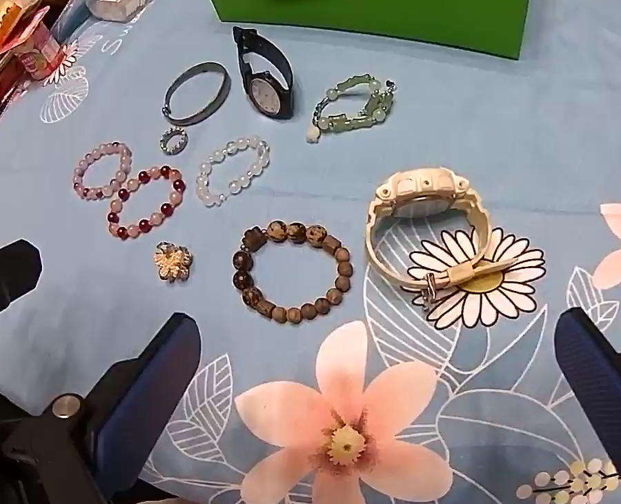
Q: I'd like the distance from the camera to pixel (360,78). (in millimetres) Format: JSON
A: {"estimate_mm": 263}
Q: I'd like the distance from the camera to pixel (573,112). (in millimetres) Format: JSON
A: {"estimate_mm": 233}
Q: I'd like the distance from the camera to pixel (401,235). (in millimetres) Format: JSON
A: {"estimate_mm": 232}
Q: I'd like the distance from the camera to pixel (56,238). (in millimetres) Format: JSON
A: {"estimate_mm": 296}
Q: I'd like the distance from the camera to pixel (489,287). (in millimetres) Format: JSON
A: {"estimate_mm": 209}
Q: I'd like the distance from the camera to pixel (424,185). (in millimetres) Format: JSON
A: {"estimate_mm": 195}
